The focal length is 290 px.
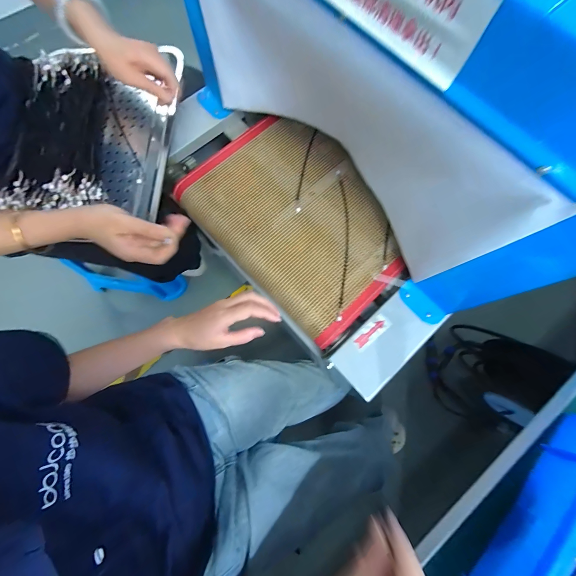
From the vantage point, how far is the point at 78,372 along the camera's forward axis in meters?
0.362

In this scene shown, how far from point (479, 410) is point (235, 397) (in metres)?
0.782

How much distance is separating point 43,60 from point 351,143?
57.5 cm

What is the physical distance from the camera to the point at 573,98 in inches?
7.66

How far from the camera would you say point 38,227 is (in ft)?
1.227

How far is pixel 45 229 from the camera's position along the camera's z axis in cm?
37.7

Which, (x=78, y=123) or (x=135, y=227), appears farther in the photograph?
(x=78, y=123)

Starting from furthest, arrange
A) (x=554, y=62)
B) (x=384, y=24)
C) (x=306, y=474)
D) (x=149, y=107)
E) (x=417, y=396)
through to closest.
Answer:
(x=417, y=396) > (x=149, y=107) > (x=306, y=474) > (x=384, y=24) > (x=554, y=62)

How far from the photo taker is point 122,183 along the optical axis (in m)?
0.503

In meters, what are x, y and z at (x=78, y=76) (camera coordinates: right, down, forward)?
(-0.387, -0.391, 0.529)

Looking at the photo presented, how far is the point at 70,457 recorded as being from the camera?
9.97 inches

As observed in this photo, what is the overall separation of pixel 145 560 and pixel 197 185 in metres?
0.514

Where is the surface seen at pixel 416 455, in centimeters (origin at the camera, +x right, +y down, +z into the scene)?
(40.3, 52.4, 89.9)

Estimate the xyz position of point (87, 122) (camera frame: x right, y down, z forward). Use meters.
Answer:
(-0.358, -0.296, 0.511)

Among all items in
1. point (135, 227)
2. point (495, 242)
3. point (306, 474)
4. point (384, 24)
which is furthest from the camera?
point (306, 474)

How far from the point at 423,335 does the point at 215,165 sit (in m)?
0.466

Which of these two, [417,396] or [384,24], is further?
[417,396]

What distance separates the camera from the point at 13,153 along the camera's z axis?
1.622ft

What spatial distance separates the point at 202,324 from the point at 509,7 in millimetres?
374

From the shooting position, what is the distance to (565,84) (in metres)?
0.193

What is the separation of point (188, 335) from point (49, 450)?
16.2 centimetres

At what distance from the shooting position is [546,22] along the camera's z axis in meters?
0.179

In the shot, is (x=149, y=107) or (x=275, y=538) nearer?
(x=275, y=538)
